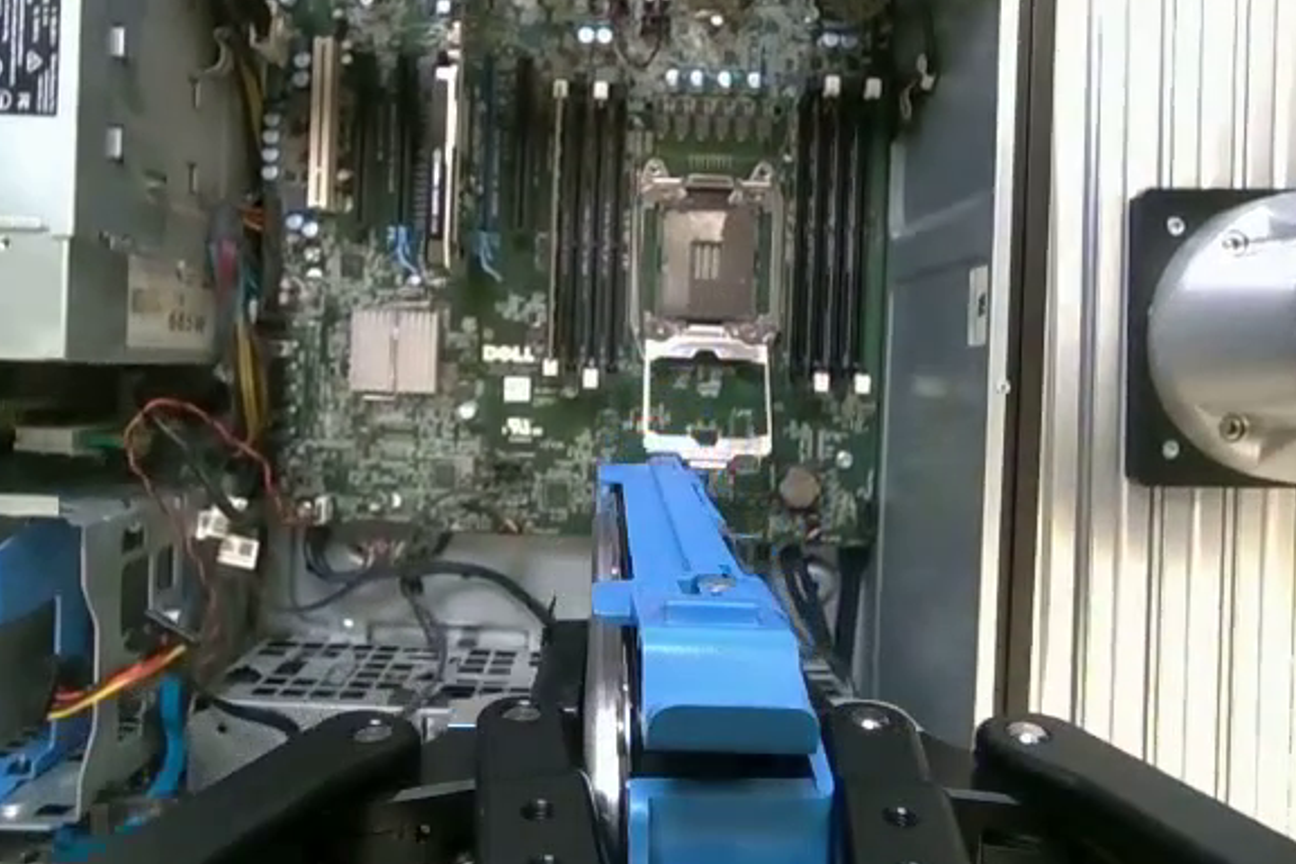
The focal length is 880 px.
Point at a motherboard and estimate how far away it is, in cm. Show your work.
Pixel: (583, 205)
Edge pixels: (277, 250), (883, 250)
Size in the image = 883 - 277 = 606 px
Actual size ≈ 31.4 cm
Depth = focal length * actual size / size in the image = 880 * 31.4 / 606 = 45.6 cm
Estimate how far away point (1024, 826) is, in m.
0.096
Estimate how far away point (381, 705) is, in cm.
38.8
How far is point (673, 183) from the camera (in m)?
0.453
